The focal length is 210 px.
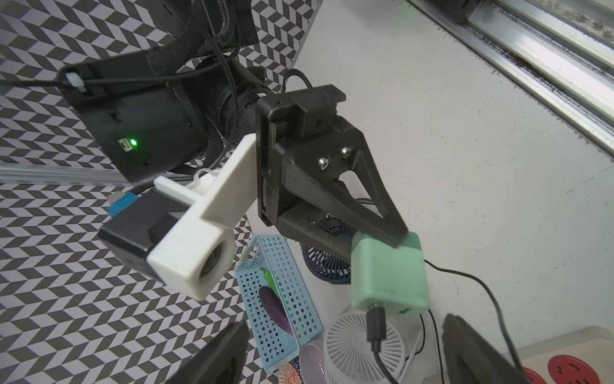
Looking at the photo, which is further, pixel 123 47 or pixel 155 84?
pixel 123 47

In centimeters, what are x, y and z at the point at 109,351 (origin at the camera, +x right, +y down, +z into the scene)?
(-43.1, 29.5, 44.3)

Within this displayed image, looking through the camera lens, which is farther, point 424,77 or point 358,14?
point 358,14

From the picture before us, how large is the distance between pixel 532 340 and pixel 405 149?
0.906 feet

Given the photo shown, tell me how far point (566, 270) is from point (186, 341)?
70.2cm

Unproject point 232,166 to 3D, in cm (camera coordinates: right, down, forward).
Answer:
(-4.6, -1.6, 11.9)

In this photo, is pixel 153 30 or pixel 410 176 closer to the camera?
pixel 410 176

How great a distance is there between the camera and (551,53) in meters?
0.24

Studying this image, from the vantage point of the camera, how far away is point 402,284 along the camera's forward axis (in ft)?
0.39

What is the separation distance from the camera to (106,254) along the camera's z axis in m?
0.52

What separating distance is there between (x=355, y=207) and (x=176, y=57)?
15.3 centimetres

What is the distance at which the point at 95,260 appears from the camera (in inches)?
19.85

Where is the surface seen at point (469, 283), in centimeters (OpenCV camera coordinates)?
(21.2, 10.9, 29.8)

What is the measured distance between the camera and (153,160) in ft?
0.49

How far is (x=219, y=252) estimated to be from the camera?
0.346ft

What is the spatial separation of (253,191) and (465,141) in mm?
296

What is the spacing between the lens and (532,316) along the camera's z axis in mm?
254

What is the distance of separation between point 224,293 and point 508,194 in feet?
2.19

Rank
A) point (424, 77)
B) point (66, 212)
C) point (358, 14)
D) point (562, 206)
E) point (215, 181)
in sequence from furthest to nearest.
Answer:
1. point (66, 212)
2. point (358, 14)
3. point (424, 77)
4. point (562, 206)
5. point (215, 181)

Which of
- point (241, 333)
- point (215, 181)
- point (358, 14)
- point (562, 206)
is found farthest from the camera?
point (358, 14)

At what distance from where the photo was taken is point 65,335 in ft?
1.38

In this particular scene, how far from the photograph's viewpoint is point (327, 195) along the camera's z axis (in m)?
0.12

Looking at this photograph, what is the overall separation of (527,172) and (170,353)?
73.0 cm
